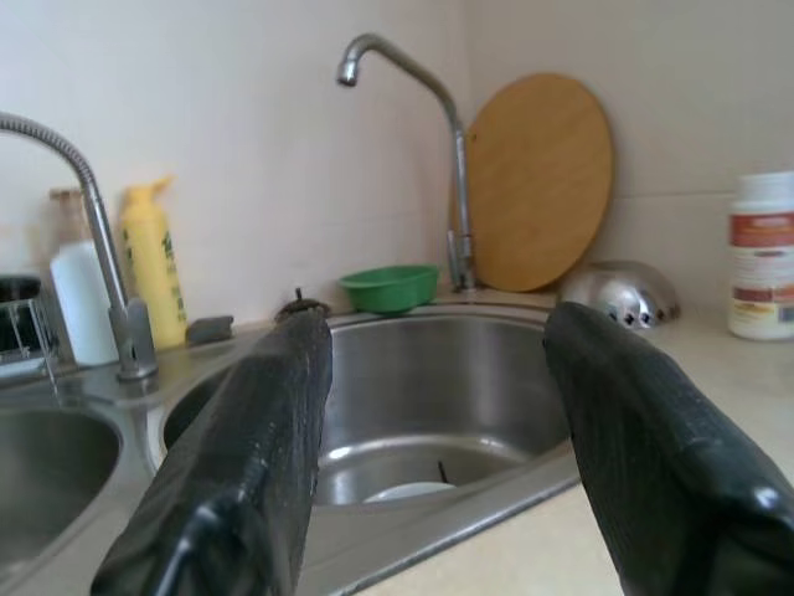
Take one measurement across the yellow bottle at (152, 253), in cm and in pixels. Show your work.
Actual size ≈ 18.7 cm
Opposite edges: (145, 185), (162, 348)
Apparent size = √((162 - 145)² + (348 - 185)²) = 164 px
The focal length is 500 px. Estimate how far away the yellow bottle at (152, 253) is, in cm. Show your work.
Distance from the camera = focal length × actual size / apparent size = 500 × 18.7 / 164 = 57.0 cm
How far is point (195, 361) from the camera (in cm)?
54.6
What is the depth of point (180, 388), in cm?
47.8
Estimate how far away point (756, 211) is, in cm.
40.0
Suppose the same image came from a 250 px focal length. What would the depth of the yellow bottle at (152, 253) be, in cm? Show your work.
Distance from the camera = focal length × actual size / apparent size = 250 × 18.7 / 164 = 28.5 cm
